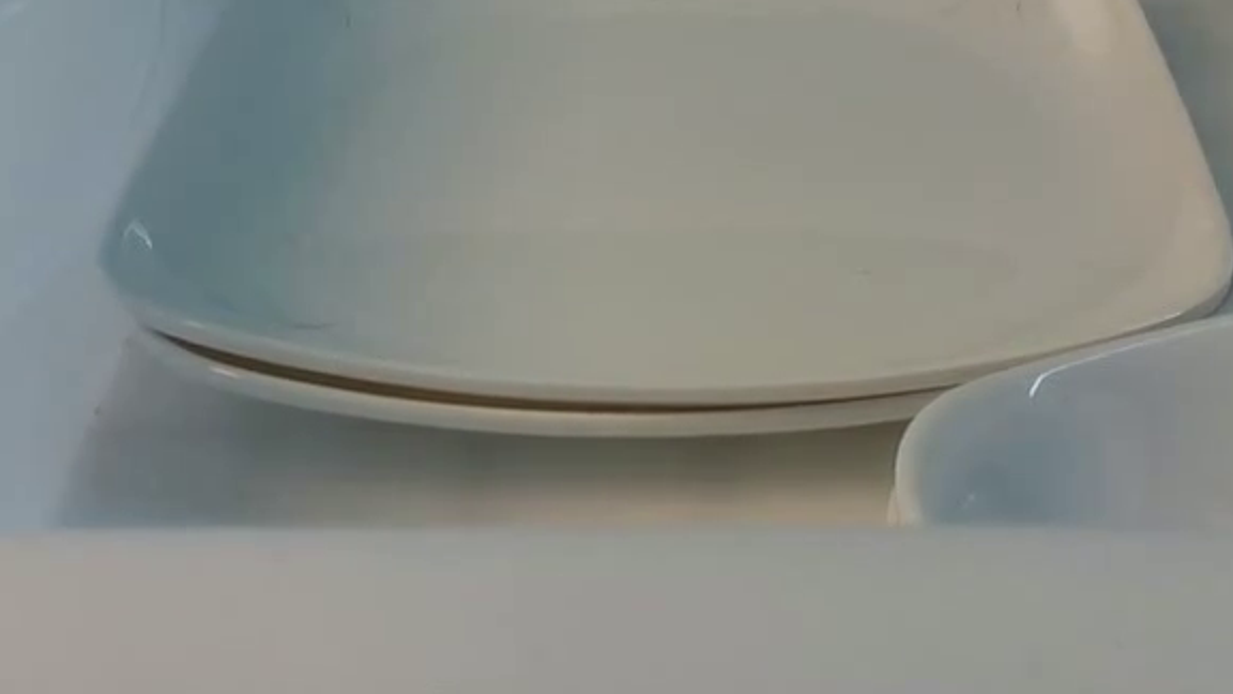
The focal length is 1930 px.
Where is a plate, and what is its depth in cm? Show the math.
Location: (668, 163)
Edges: (143, 160), (1200, 149)
Size in pixels = sqrt((1200 - 143)**2 + (160 - 149)**2) = 1057 px
Physical size ~ 24.1 cm
Depth = focal length * physical size / size in pixels = 1930 * 24.1 / 1057 = 44.0 cm
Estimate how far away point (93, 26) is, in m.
0.421
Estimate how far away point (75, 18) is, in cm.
41.3
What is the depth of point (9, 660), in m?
0.132
